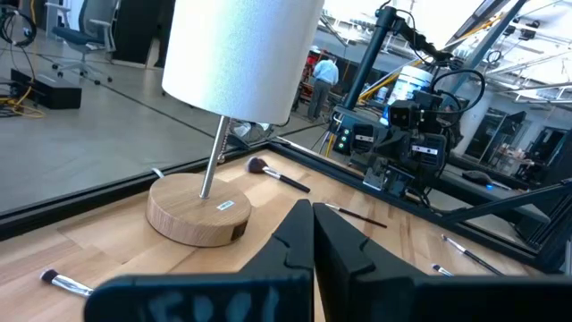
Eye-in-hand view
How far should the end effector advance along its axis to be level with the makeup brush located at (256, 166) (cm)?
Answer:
Roughly 33.2 centimetres
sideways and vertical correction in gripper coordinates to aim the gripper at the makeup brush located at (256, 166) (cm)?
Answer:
6.1 centimetres to the left and 10.5 centimetres down
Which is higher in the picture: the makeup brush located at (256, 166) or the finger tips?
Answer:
The makeup brush located at (256, 166)
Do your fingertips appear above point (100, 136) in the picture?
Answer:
No
